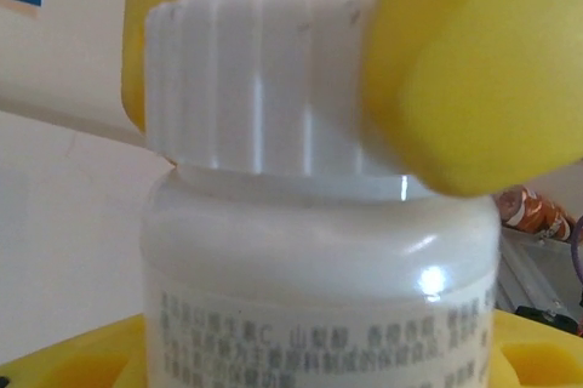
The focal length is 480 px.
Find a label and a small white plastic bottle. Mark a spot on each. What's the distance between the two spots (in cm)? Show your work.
Label: pixel (238, 369), depth ≈ 5.0 cm
Small white plastic bottle: pixel (319, 287), depth ≈ 4.8 cm
Gap in the image plane ≈ 1.3 cm
Depth gap = 5.0 − 4.8 = 0.2 cm
Distance = √(gap in the image plane² + depth gap²) = √(1.3² + 0.2²) = 1.3 cm
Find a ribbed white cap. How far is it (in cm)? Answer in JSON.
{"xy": [253, 72], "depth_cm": 4.7}
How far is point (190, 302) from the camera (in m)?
0.052
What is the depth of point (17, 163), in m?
0.498
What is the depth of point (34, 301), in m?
0.350
